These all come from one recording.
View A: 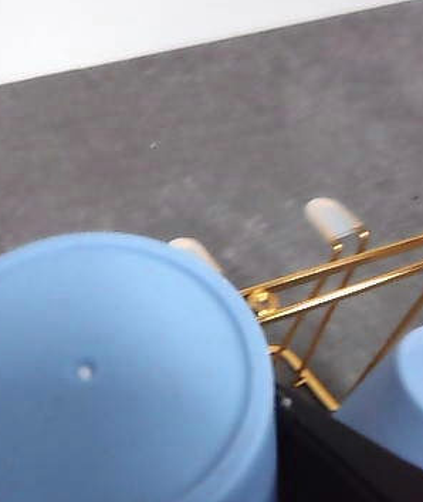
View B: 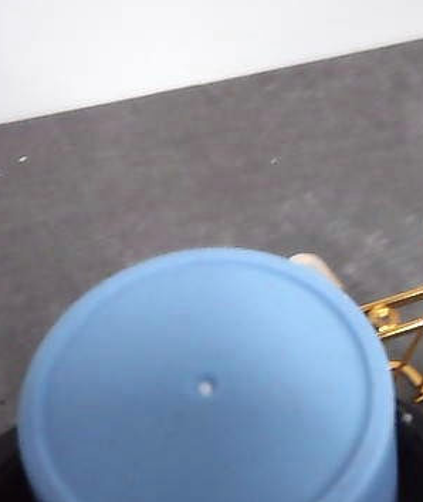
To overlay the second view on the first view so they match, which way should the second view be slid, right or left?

left

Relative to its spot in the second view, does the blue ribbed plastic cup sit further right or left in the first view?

left

